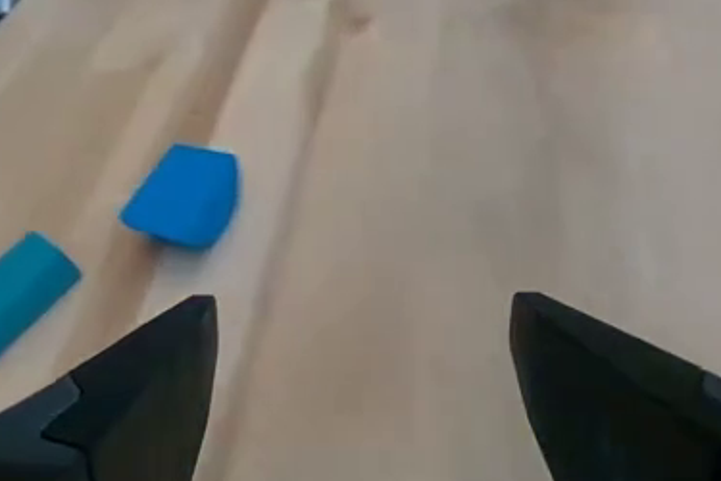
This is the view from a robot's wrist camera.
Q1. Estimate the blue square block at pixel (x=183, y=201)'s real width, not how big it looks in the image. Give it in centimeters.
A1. 3.4 cm

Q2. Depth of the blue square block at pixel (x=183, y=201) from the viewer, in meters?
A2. 0.222 m

